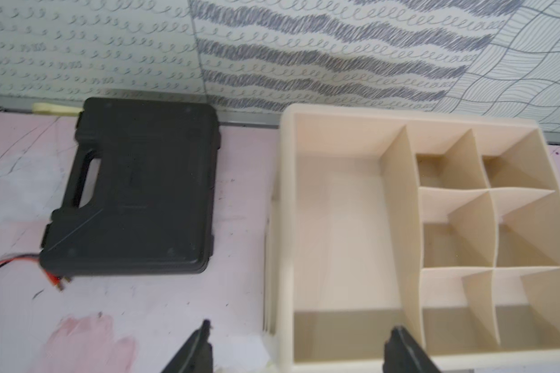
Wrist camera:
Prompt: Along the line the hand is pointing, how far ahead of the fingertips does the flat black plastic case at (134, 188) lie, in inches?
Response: Approximately 11.1 inches.

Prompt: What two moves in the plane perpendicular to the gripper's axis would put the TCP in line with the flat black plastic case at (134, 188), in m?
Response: Shift 0.213 metres left and 0.104 metres down.

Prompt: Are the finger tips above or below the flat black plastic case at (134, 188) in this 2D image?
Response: In the 2D image, the finger tips are below the flat black plastic case at (134, 188).

